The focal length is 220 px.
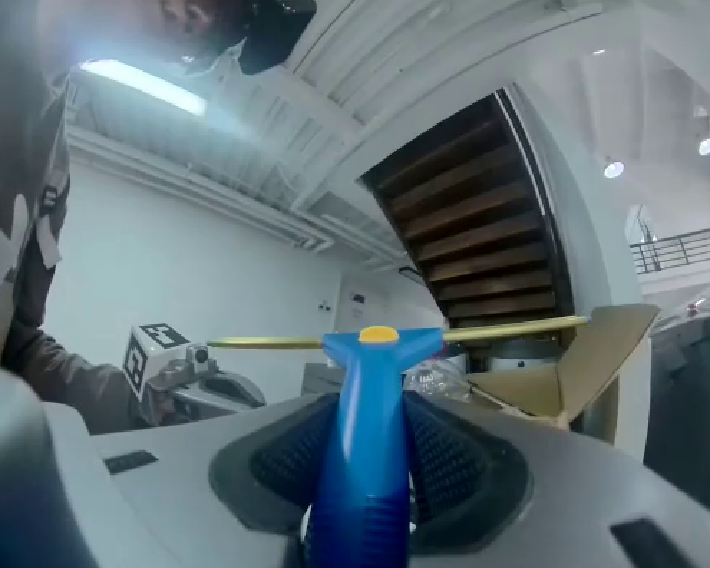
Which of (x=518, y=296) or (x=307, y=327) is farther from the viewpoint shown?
(x=307, y=327)

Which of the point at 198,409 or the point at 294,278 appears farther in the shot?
the point at 294,278

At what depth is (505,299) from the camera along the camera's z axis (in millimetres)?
1996

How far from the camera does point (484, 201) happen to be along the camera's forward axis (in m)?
1.52

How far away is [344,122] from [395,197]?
2.820 feet

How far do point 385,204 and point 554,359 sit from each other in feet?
6.08

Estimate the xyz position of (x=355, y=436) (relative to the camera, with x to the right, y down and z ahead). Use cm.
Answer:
(-0.1, 7.1, 8.8)

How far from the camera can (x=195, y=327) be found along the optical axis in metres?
2.00

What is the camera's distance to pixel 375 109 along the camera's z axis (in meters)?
1.41

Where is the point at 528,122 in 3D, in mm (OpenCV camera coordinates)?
(1181, -1136, 1024)

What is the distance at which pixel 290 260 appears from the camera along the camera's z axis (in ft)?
9.48

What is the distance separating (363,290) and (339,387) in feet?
8.93

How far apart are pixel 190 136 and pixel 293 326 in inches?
97.03

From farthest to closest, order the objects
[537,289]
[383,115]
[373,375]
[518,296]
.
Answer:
[518,296] > [537,289] > [383,115] > [373,375]

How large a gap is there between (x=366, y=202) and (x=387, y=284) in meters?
2.27

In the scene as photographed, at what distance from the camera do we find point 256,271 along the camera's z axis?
2548mm

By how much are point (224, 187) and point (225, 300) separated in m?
1.22

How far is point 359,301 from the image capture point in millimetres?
3628

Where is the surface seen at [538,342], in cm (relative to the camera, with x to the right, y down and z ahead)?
(118.6, 37.8, 110.3)

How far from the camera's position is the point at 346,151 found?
1.55 meters

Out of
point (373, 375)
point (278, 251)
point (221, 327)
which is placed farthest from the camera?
point (278, 251)

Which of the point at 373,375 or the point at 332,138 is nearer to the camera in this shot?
the point at 373,375

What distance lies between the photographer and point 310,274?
3073 mm
